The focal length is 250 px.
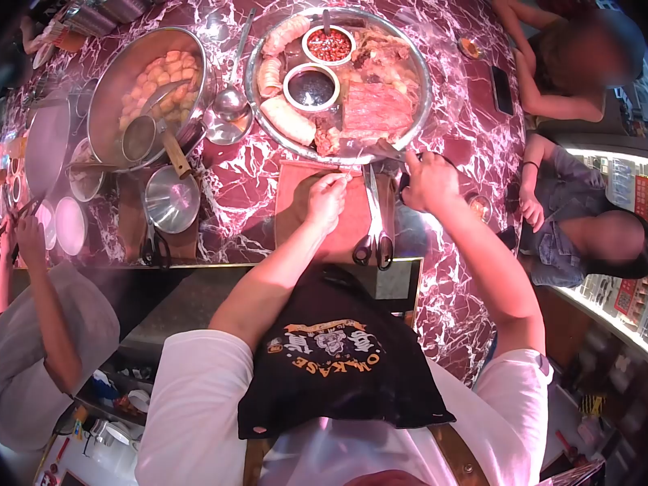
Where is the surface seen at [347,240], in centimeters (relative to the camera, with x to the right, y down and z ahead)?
(5.4, -0.5, 58.6)

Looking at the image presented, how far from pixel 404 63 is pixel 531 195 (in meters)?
0.494

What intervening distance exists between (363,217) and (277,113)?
1.003ft

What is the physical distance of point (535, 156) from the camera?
0.544 meters

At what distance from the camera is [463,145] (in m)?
0.551

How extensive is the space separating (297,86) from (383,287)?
1.305 metres

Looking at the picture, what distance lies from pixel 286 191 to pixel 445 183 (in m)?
0.333

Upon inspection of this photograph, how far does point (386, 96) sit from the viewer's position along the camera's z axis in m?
0.468

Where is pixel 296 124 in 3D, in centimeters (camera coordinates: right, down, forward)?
(-5.7, -24.8, 48.0)

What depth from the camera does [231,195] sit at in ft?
1.787

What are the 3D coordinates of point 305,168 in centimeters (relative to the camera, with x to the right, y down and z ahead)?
(-4.1, -16.3, 52.8)

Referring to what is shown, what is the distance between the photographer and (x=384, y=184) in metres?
0.542

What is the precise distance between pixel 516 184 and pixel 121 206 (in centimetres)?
116.6

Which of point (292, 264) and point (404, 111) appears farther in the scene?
point (404, 111)

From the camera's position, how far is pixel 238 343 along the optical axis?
11.58 inches

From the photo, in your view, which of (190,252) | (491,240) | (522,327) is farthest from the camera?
(190,252)

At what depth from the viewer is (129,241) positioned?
53.3 cm

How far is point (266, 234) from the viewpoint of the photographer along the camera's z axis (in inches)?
22.37

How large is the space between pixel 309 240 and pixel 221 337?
0.785 ft

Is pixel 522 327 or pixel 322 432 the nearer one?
pixel 322 432

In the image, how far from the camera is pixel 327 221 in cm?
47.0

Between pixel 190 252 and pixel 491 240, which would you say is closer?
pixel 491 240

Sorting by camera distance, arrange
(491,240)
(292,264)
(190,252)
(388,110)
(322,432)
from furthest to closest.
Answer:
(190,252) → (388,110) → (292,264) → (491,240) → (322,432)
